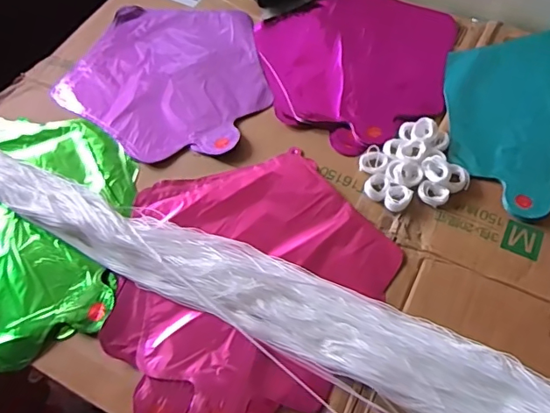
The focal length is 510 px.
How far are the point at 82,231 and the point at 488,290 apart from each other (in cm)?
37.5

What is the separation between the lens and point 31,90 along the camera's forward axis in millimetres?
632

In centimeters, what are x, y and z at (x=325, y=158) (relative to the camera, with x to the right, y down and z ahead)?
(5.4, -5.1, 53.3)

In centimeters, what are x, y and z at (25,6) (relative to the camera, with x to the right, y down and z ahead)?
(-49.8, -40.1, 103.7)

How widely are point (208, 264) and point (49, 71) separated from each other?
0.36 meters

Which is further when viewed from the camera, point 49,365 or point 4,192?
point 4,192

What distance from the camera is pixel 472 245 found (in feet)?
1.53

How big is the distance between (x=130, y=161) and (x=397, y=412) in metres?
0.36

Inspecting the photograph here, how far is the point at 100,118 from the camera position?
0.59m

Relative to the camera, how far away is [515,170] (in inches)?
19.57

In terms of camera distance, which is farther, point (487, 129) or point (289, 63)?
point (289, 63)

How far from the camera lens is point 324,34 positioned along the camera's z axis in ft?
2.06

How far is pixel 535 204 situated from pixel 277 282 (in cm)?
25.8

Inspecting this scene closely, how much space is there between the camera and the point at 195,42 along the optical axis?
0.63 meters

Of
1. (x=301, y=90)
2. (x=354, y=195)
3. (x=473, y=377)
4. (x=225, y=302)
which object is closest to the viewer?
(x=473, y=377)

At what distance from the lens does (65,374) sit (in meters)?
0.46

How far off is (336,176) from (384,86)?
0.431 feet

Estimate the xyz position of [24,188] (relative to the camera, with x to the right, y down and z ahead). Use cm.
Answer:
(-24.8, -1.8, 52.0)

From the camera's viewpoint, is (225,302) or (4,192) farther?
(4,192)

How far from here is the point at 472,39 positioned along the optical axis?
0.60 meters

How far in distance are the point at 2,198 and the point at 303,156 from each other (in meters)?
0.30

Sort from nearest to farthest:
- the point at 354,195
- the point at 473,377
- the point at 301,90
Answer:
1. the point at 473,377
2. the point at 354,195
3. the point at 301,90

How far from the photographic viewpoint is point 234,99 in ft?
1.90
